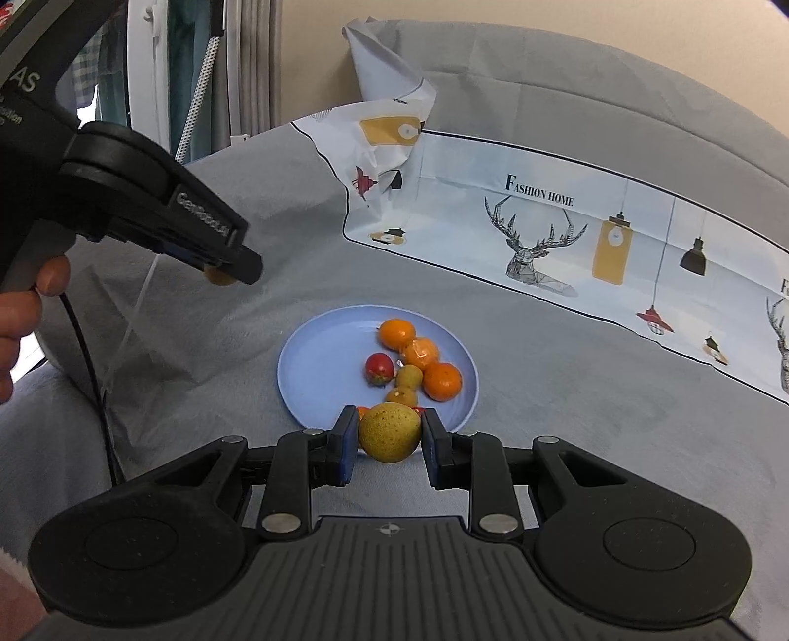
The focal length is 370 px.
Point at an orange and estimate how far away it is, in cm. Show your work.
Location: (442, 381)
Opposite edges: (422, 381), (461, 381)
Size in pixels = 461 - 422 = 39 px
Physical size ≈ 3.8 cm
Depth = focal length · physical size / size in pixels = 370 · 3.8 / 39 = 36.1 cm
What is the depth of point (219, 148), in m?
0.797
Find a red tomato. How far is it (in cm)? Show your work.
Location: (379, 368)
Opposite edges: (379, 352), (379, 386)
Size in pixels = 386 - 352 = 34 px
Physical size ≈ 3.3 cm
Depth = focal length · physical size / size in pixels = 370 · 3.3 / 34 = 35.9 cm
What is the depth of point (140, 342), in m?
0.286
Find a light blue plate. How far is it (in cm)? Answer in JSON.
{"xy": [321, 359], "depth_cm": 38.4}
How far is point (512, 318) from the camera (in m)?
0.480
